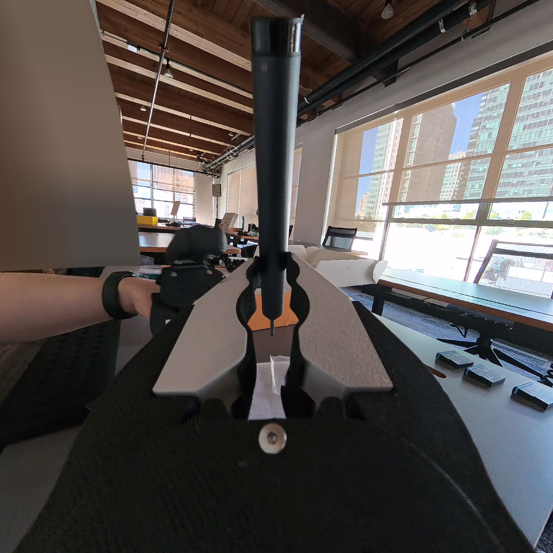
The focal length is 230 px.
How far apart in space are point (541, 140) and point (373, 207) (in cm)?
195.7

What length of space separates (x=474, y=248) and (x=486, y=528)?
12.396 ft

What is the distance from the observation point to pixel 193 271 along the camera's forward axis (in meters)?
0.273

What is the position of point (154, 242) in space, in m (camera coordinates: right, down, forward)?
(-0.828, -0.231, 1.571)

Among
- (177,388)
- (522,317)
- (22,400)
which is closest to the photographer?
(177,388)

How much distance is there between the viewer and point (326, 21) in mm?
2593

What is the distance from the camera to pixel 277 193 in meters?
0.100

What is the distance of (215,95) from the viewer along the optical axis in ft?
13.759

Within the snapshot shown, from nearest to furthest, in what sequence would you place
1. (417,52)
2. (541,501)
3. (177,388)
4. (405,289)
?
(177,388) < (541,501) < (405,289) < (417,52)

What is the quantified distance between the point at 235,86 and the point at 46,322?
4.810 m

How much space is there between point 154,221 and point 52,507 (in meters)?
3.436

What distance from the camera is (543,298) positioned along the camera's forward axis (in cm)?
136.2

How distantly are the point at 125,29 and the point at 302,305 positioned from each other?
15.612 feet

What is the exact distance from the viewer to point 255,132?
3.37 inches

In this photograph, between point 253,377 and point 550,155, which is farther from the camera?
point 550,155

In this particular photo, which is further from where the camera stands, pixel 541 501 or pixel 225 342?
pixel 541 501

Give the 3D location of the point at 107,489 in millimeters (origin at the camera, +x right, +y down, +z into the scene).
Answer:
(-31, 40, 43)

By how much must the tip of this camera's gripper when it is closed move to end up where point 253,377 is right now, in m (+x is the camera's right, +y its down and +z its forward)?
(-0.033, 0.166, 0.199)

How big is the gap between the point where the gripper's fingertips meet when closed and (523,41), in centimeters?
390.5

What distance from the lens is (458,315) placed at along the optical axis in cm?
119.2

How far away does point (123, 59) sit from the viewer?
3.436 meters

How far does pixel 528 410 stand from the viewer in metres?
0.356

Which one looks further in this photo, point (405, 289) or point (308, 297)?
point (405, 289)

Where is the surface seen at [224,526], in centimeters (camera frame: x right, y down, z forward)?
(-0.9, 4.2, 3.9)

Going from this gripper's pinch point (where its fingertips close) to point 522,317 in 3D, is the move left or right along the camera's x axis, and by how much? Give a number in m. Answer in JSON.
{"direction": "right", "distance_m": 0.991}

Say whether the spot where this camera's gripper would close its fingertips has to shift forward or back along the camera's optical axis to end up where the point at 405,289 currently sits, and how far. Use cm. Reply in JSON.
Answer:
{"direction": "forward", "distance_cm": 117.5}

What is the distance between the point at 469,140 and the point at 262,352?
3.896 metres
